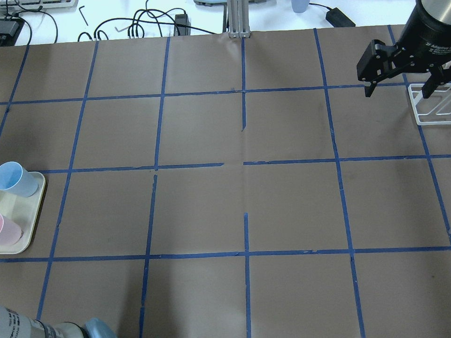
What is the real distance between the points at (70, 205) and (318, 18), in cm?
103.1
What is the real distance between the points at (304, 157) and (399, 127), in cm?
27.9
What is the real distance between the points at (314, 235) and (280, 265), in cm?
11.1
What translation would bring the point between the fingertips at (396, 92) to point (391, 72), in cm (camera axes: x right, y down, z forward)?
-3.9, -1.2, -6.7
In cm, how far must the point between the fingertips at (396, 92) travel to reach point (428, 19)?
17.2
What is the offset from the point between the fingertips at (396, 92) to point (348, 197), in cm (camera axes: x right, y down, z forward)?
1.8, 19.9, 28.8
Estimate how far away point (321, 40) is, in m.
1.04
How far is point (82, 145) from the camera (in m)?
0.94
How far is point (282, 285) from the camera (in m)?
0.75
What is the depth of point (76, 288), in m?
0.77
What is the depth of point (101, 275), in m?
0.78
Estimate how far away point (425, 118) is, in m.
0.91
